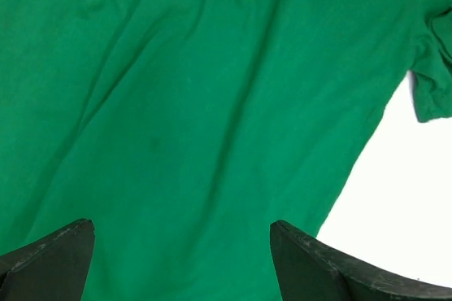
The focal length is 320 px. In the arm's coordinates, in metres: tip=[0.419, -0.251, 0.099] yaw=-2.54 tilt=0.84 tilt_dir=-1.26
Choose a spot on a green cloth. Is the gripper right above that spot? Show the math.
Green cloth: pixel (189, 119)
Spot straight below the gripper: (151, 201)
Error right in the picture ≈ 0.028 m
Error up in the picture ≈ 0.058 m
Picture right, in the arm's axes = (cos(yaw), sin(yaw)) = (cos(-2.54), sin(-2.54)) = (-0.824, -0.566)
Picture up, in the arm's axes = (-sin(yaw), cos(yaw)) = (0.566, -0.824)
Move = error right × picture right + error up × picture up = 0.028 × (-0.824, -0.566) + 0.058 × (0.566, -0.824) = (0.010, -0.064) m
New position = tip + move = (0.419, -0.251) + (0.010, -0.064) = (0.429, -0.315) m
Length of the move = √(0.010² + (-0.064)²) = 0.065 m
Lined up (within 0.02 m)? 0.065 ≥ 0.02, so no
